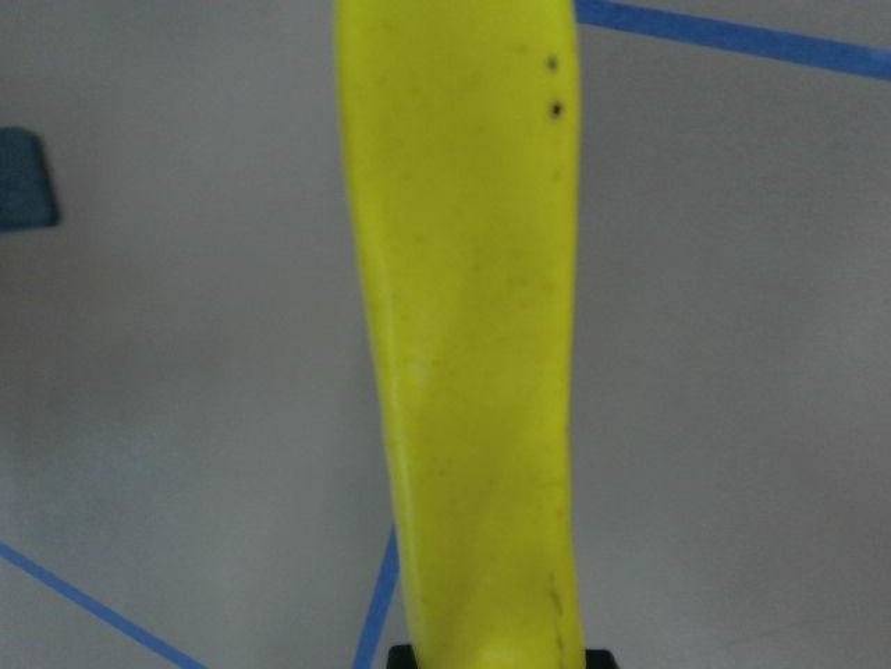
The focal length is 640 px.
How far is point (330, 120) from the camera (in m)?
0.314
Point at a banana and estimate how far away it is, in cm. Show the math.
Location: (460, 89)
Edge pixels: (370, 335), (569, 333)
Span in the image = √((569 - 370)² + (335 - 333)²) = 199 px
Actual span ≈ 3.5 cm
Depth = focal length × actual span / span in the image = 640 × 3.5 / 199 = 11.3 cm
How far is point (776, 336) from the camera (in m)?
0.258
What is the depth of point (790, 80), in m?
0.245
